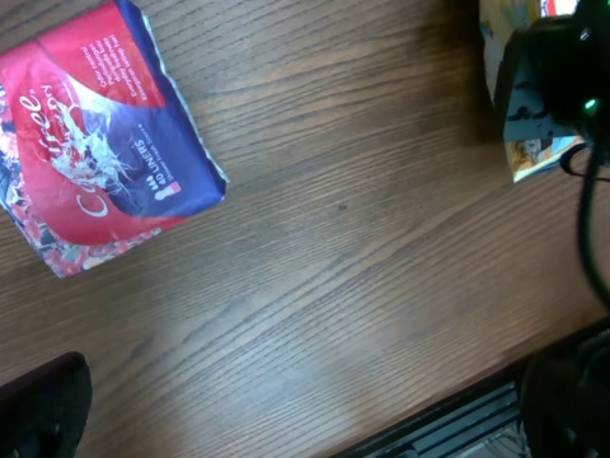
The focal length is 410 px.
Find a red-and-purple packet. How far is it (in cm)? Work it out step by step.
Position in the image: (66, 120)
Edges: (29, 42), (131, 247)
Span in the image = sqrt((131 - 29)^2 + (247 - 42)^2) = 229 px
Real span ≈ 12.6 cm
Depth = focal length * real span / span in the image = 410 * 12.6 / 229 = 22.6 cm
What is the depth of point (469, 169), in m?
0.375
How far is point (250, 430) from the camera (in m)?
0.387
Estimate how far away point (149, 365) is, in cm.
34.4
